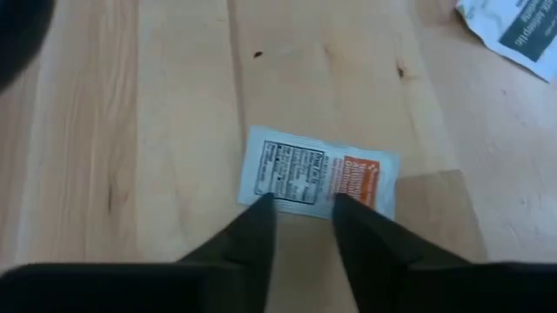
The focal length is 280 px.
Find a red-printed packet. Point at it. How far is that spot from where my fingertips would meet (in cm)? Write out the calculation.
Where the fingertips would meet: at (306, 208), depth ≈ 11.0 cm
Red-printed packet: at (305, 169), depth ≈ 10.5 cm
Forward = object depth - fingertip depth = 10.5 - 11.0 = -0.5 cm
Right of the fingertips ≈ -0.1 cm
Down from the fingertips ≈ -1.5 cm
Total distance = sqrt(forward^2 + right^2 + down^2) = sqrt((-0.5)^2 + (-0.1)^2 + (-1.5)^2) = 1.6 cm
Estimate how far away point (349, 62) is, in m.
0.117
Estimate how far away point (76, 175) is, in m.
0.099
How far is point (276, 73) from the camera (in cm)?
11.5
